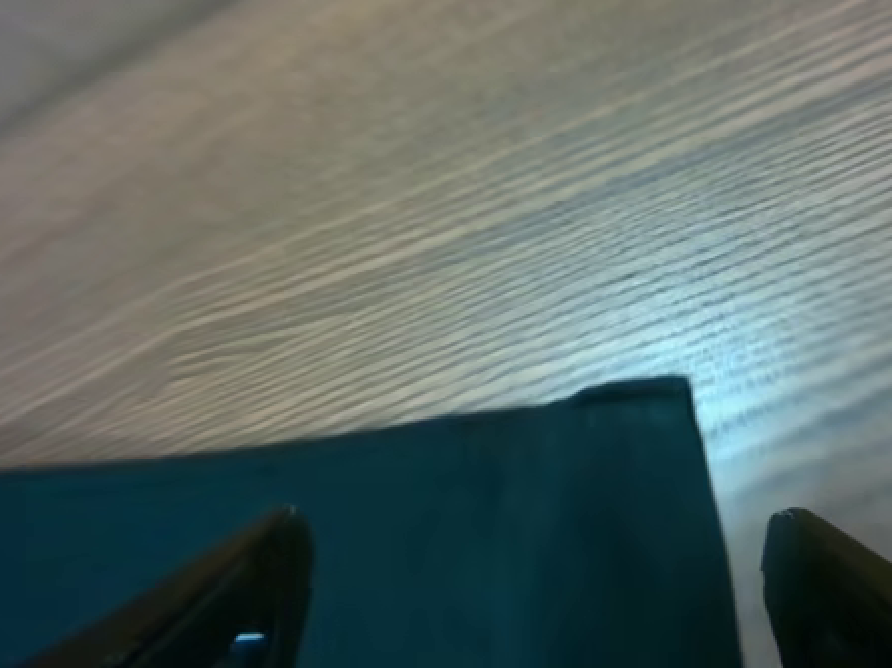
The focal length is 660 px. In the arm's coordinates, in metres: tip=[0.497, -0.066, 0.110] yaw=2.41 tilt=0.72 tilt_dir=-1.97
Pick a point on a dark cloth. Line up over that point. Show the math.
Dark cloth: pixel (522, 548)
Going straight down, the gripper lands at: (640, 503)
Offset right in the picture ~ -0.038 m
Offset up in the picture ~ -0.015 m
Picture right, in the arm's axes = (cos(yaw), sin(yaw)) = (cos(2.41), sin(2.41)) = (-0.744, 0.668)
Picture up, in the arm's axes = (-sin(yaw), cos(yaw)) = (-0.668, -0.744)
Move = offset right * picture right + offset up * picture up = -0.038 * (-0.744, 0.668) + (-0.015) * (-0.668, -0.744) = (0.038, -0.014) m
Goal = tip + move = (0.497, -0.066) + (0.038, -0.014) = (0.535, -0.080) m
Length of the move = sqrt(0.038**2 + (-0.014)**2) = 0.040 m
Already lined up (within 0.02 m)? 0.040 >= 0.02, so no
